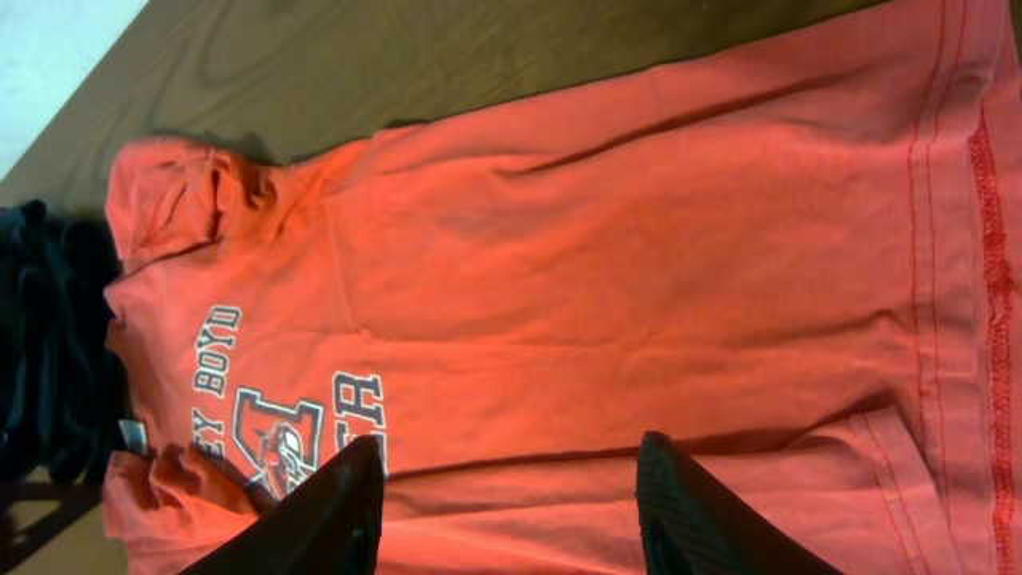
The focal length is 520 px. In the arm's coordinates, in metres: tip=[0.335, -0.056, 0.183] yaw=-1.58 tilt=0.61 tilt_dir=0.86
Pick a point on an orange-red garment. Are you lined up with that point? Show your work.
Orange-red garment: pixel (690, 249)
Where the gripper would land if lowered vertically: (683, 338)
Offset right in the image ≈ 0.003 m
Offset up in the image ≈ 0.045 m
Image right, in the arm's axes = (cos(yaw), sin(yaw)) = (cos(-1.58), sin(-1.58)) = (-0.009, -1.000)
Image up, in the arm's axes = (-sin(yaw), cos(yaw)) = (1.000, -0.009)
Move = offset right × image right + offset up × image up = 0.003 × (-0.009, -1.000) + 0.045 × (1.000, -0.009) = (0.045, -0.003) m
Target = tip + move = (0.335, -0.056) + (0.045, -0.003) = (0.380, -0.059) m
Distance to move = √(0.045² + (-0.003)²) = 0.045 m
Lined up (within 0.02 m)? 0.045 ≥ 0.02, so no
